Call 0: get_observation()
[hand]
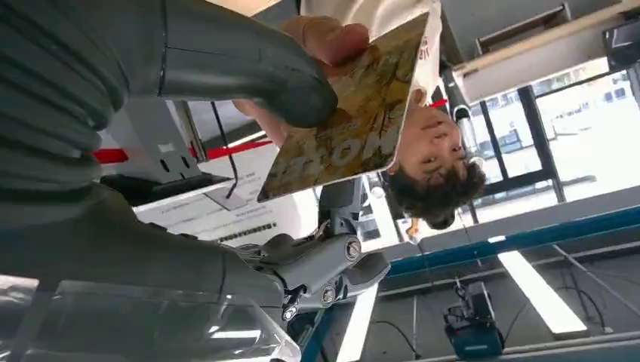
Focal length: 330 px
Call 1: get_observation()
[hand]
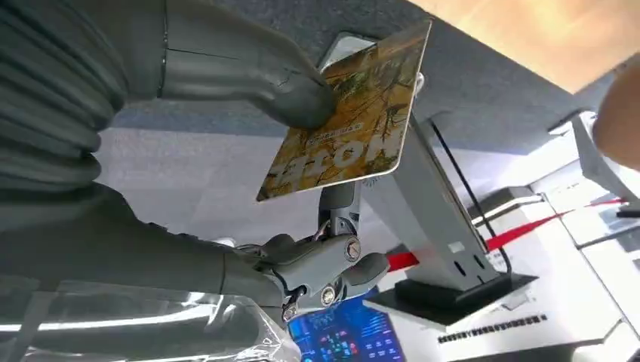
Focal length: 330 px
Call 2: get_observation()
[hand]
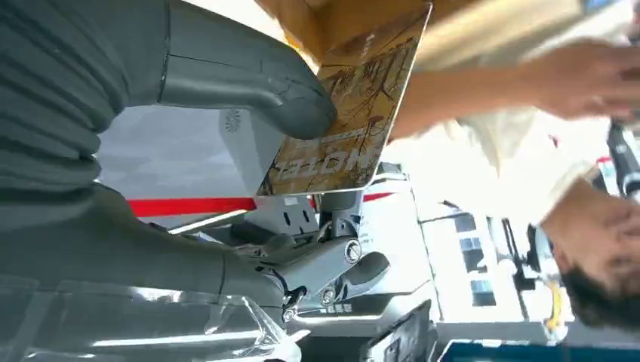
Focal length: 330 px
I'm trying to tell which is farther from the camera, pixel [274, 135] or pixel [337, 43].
pixel [274, 135]
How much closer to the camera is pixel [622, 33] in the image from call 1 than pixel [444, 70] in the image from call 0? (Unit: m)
1.47m
